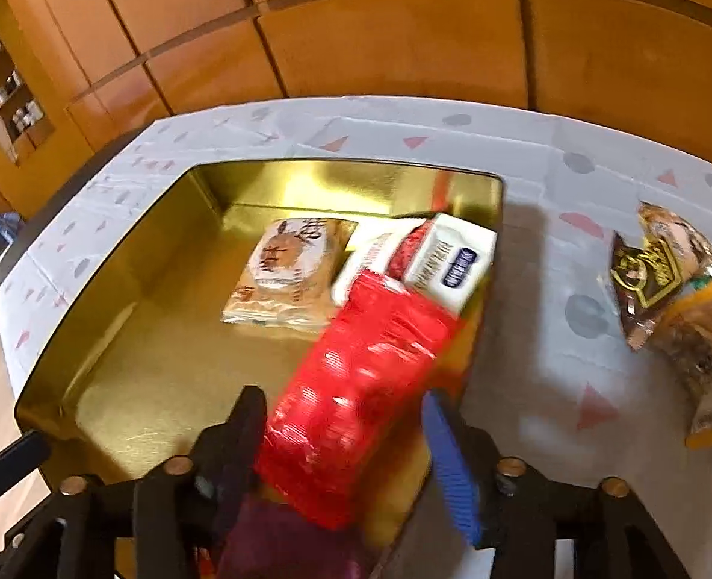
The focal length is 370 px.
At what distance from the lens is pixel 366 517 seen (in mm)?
152

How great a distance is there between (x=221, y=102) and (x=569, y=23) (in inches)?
24.03

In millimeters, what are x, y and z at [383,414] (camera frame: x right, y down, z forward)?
(13, 56, 159)

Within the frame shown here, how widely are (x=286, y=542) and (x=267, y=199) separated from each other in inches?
10.42

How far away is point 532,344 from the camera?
0.192 meters

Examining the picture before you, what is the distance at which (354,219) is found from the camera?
279 millimetres

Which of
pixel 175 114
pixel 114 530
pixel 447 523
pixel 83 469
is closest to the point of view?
pixel 114 530

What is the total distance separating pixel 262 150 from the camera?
40.9 centimetres

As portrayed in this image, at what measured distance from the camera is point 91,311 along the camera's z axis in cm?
24.9

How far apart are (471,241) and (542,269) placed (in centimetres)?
5.2

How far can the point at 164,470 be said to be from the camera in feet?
0.231

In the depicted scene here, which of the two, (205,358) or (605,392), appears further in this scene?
(205,358)

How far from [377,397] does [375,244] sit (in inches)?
4.29

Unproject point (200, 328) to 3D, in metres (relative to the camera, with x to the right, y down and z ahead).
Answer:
(-0.113, 0.028, 0.253)

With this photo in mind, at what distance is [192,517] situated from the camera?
6.2cm

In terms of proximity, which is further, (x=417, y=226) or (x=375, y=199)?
(x=375, y=199)

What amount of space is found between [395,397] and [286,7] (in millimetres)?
515

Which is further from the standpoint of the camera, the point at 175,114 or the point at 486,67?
the point at 175,114

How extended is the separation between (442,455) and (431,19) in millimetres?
434

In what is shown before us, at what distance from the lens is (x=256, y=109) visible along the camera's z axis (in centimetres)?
51.6

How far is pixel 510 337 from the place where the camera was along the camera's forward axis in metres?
0.199

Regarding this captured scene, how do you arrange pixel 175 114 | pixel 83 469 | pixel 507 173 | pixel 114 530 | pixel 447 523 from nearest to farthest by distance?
pixel 114 530 < pixel 447 523 < pixel 83 469 < pixel 507 173 < pixel 175 114

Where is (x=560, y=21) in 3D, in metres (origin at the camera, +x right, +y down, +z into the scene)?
(0.212, -0.274, 0.263)
